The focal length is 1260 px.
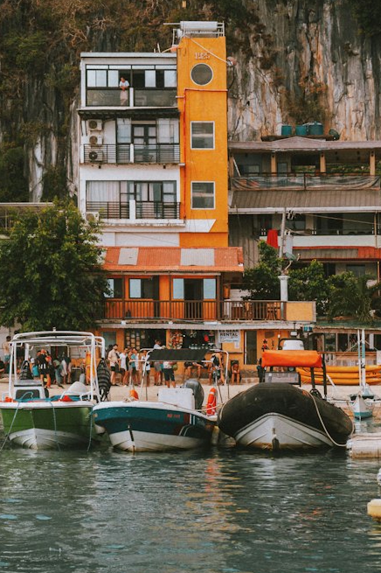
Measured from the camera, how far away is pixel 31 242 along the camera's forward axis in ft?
152

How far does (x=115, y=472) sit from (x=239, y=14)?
55192mm

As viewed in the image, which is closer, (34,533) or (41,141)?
(34,533)

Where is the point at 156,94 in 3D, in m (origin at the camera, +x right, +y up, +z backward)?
(-1.56, 8.87, -57.79)

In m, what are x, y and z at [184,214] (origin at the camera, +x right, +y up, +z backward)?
(-0.26, 3.26, -57.18)

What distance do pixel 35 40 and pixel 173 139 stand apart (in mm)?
20605

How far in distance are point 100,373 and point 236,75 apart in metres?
45.2

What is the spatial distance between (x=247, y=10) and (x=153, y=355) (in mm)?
39715

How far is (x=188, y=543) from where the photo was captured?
58.0 feet

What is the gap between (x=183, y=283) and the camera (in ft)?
170

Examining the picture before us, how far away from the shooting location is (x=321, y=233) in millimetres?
59767

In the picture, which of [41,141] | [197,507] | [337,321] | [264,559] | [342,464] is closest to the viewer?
[264,559]

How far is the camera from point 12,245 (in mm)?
46365

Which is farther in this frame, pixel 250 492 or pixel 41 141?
pixel 41 141

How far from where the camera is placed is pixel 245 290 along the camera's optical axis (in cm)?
5390

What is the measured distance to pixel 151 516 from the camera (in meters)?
20.0

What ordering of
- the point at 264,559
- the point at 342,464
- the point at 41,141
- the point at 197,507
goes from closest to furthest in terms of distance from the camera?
the point at 264,559
the point at 197,507
the point at 342,464
the point at 41,141

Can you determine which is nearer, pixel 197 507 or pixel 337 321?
pixel 197 507

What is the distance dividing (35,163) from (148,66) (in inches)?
695

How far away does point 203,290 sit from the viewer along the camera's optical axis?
171 feet

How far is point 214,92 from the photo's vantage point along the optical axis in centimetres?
5811

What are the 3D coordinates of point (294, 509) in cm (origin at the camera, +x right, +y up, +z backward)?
(168, -360, -2090)

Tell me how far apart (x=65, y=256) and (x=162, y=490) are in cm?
2427
